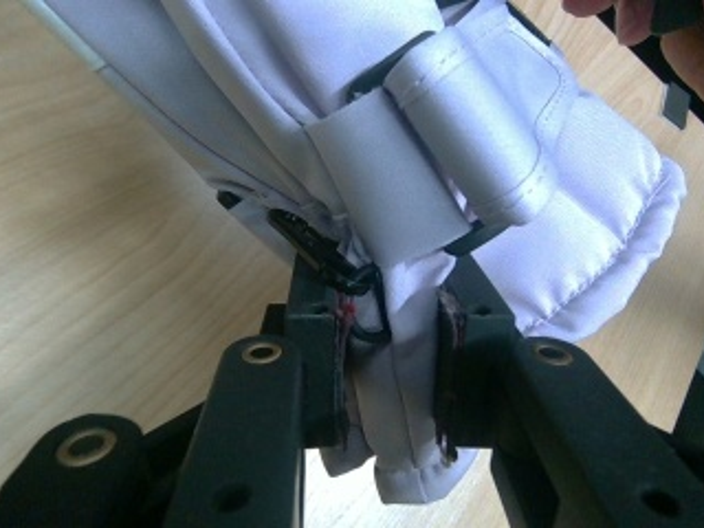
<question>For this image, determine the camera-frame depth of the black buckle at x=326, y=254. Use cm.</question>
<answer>8.7 cm or so.</answer>
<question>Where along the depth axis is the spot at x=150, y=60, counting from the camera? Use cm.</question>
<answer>8.2 cm from the camera.</answer>
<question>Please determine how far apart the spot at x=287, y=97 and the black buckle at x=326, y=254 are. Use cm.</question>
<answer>I'd say 2.8 cm.</answer>
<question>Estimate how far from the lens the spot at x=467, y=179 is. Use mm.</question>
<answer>Approximately 75 mm.</answer>
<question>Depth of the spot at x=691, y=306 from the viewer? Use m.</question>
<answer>The depth is 0.309 m.</answer>
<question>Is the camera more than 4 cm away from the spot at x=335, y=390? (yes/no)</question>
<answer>Yes.</answer>
